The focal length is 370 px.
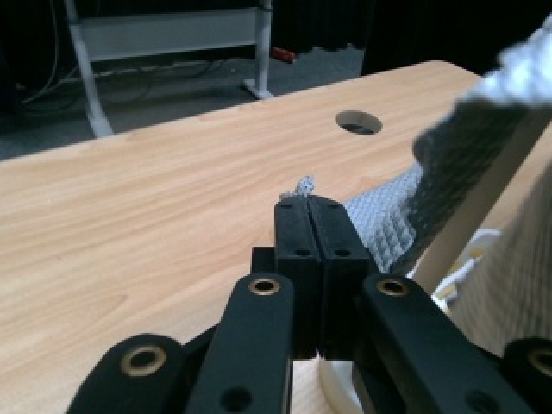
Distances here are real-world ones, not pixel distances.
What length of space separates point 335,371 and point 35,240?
0.666 ft

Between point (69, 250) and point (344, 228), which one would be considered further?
point (69, 250)

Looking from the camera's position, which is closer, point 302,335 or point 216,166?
point 302,335

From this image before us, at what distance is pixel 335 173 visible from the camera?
0.323m

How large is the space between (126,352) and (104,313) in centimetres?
17.1

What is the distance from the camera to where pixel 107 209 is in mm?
266

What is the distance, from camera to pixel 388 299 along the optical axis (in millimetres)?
67

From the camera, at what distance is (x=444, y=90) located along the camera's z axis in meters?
0.475

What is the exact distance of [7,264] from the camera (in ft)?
0.733

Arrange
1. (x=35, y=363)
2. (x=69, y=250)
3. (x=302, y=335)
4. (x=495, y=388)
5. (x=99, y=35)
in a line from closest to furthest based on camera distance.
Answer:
1. (x=495, y=388)
2. (x=302, y=335)
3. (x=35, y=363)
4. (x=69, y=250)
5. (x=99, y=35)

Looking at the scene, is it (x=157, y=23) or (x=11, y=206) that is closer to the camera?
(x=11, y=206)

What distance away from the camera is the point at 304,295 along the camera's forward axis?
0.081m

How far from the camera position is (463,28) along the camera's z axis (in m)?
1.172

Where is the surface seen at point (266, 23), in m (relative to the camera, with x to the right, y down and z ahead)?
(-0.040, -0.767, 1.550)

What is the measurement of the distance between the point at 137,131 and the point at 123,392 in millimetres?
325

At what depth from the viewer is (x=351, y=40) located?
239.0 centimetres

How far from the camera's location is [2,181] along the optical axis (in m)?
0.276

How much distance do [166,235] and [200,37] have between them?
1432 millimetres

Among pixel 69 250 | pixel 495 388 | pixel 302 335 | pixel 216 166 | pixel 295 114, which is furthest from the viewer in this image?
pixel 295 114

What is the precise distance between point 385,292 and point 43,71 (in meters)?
1.864

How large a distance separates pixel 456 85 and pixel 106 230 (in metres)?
0.461

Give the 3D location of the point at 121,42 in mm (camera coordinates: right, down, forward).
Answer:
(-563, -601, 1341)

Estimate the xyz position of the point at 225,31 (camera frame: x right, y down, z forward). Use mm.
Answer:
(-209, -718, 1519)
